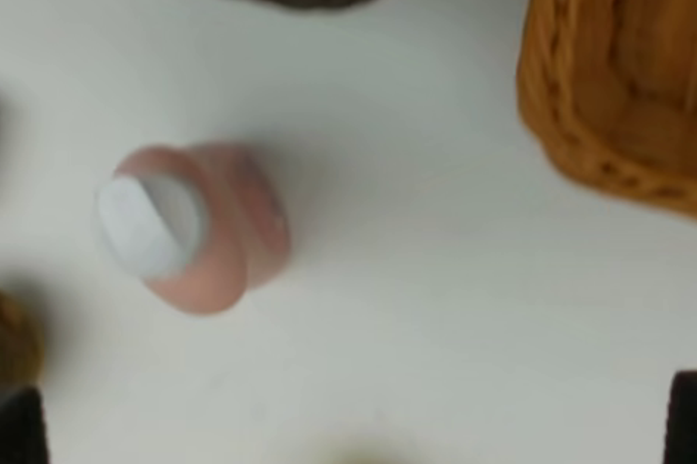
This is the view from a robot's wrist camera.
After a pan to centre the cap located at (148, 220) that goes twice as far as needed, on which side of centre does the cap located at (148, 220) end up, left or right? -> right
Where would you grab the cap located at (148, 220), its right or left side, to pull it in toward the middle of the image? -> right
